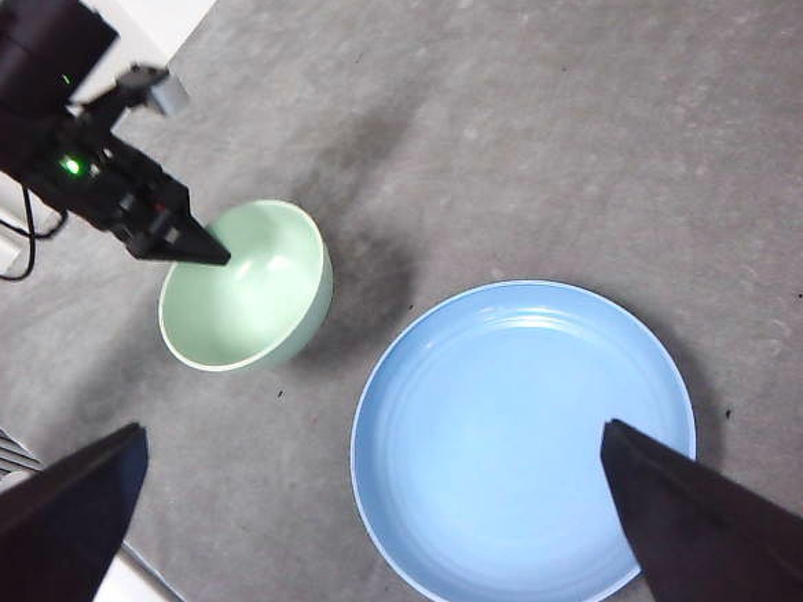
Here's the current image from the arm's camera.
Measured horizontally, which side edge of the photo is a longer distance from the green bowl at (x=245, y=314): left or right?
Right.
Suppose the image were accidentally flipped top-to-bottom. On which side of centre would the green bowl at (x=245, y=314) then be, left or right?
Left.
